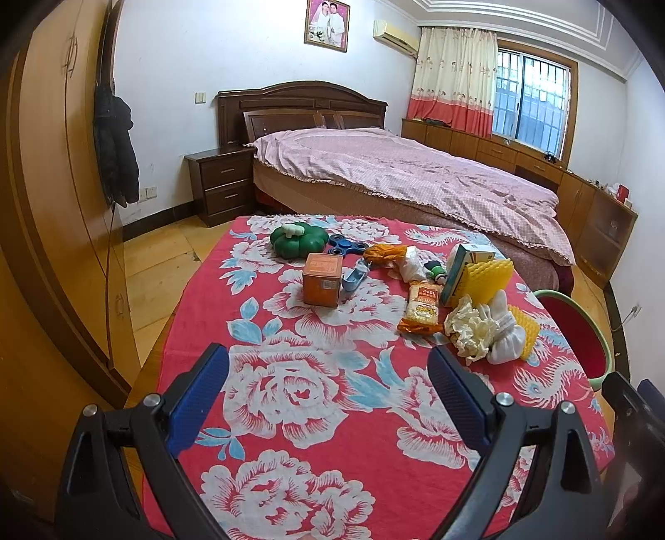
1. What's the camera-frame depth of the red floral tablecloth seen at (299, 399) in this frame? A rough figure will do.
about 212 millimetres
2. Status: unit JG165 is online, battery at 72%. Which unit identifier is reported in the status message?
The reported unit identifier is JG165.
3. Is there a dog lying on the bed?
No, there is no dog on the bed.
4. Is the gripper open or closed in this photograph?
The gripper is open.
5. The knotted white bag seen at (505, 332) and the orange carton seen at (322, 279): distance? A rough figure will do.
about 218 millimetres
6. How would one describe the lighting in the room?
Bright and fairly even
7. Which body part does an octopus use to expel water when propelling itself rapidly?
Its siphon
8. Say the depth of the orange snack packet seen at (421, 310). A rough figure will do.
about 282 millimetres
